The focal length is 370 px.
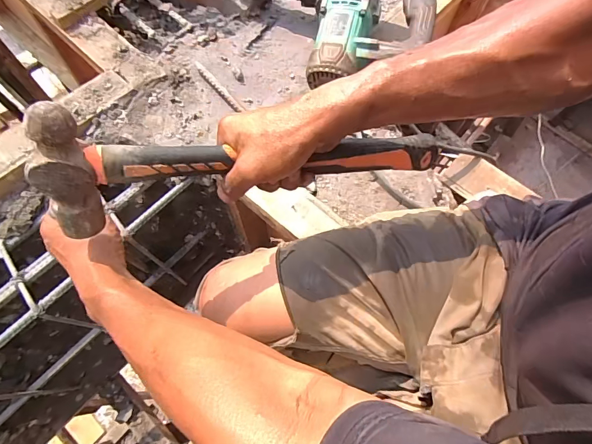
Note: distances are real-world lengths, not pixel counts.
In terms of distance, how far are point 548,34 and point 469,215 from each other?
21.1cm

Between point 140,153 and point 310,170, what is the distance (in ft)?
0.50

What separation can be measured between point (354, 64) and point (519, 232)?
34.7 centimetres

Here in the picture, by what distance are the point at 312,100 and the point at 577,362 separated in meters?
0.25

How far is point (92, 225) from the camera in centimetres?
32.5

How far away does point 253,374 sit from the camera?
230 mm

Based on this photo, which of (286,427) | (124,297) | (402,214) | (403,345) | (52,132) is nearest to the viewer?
(286,427)

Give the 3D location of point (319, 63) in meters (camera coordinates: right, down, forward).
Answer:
(0.037, -0.244, 0.568)

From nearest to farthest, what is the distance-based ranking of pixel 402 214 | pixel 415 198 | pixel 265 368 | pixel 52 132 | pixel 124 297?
1. pixel 265 368
2. pixel 52 132
3. pixel 124 297
4. pixel 402 214
5. pixel 415 198

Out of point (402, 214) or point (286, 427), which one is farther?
point (402, 214)

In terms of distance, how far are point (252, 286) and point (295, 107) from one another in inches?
8.36

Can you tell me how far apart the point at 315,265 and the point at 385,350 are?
0.391 feet

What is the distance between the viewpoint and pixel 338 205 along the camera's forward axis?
566mm

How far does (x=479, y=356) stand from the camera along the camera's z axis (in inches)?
13.64

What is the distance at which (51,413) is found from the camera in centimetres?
73.5

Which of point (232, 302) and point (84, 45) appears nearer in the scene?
point (232, 302)

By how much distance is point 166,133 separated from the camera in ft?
1.97

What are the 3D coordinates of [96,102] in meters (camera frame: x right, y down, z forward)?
(-0.324, -0.194, 0.598)

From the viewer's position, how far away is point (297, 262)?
0.42 meters

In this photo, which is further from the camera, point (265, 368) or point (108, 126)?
point (108, 126)

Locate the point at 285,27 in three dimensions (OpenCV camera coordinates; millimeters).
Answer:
(-21, -370, 702)

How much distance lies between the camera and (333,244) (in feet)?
1.41

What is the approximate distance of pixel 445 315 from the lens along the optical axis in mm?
374
